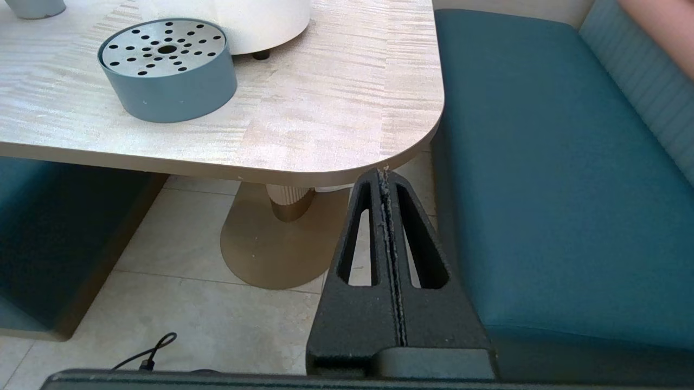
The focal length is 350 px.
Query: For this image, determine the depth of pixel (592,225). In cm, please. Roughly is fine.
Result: roughly 61 cm
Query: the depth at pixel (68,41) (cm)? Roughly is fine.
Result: roughly 45 cm
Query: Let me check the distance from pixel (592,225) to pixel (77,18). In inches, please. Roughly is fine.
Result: roughly 35 in
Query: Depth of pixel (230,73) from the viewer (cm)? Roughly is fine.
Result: roughly 37 cm
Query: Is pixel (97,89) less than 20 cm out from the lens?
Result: nope
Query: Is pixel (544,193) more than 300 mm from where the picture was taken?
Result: yep
